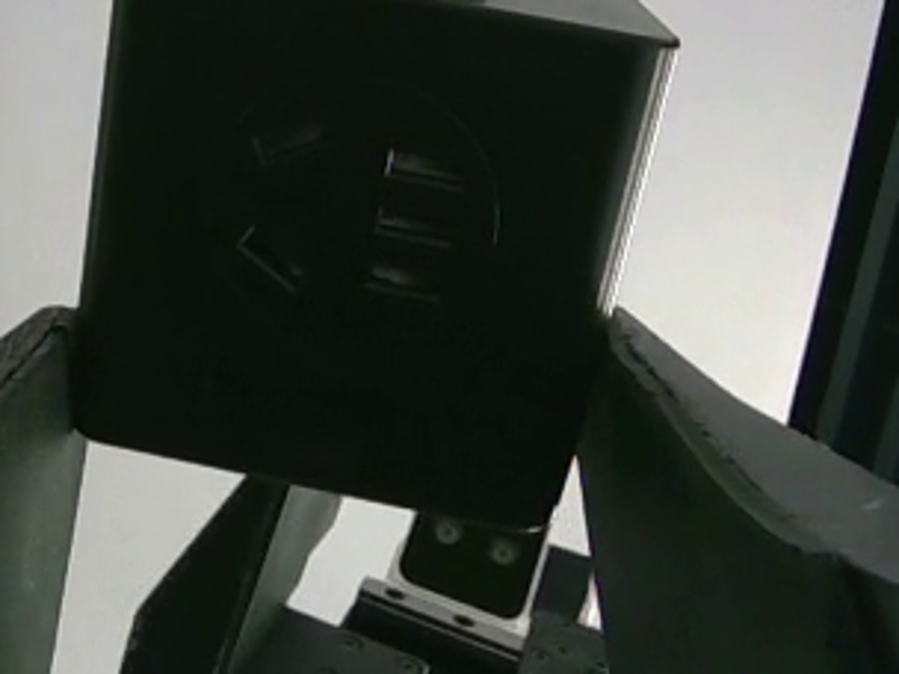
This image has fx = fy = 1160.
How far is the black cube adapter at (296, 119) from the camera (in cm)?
12.3
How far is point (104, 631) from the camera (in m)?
0.763
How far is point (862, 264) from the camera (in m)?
2.182
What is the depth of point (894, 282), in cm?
216.6
